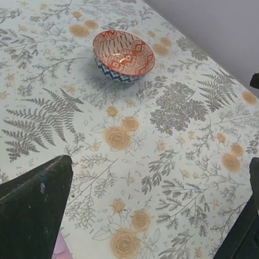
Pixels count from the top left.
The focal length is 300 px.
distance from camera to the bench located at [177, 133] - 21.9 in.
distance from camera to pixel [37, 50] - 22.3 in.
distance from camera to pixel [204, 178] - 20.2 in.
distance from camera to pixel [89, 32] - 25.4 in.
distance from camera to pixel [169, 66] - 26.1 in.
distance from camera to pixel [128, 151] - 19.6 in.
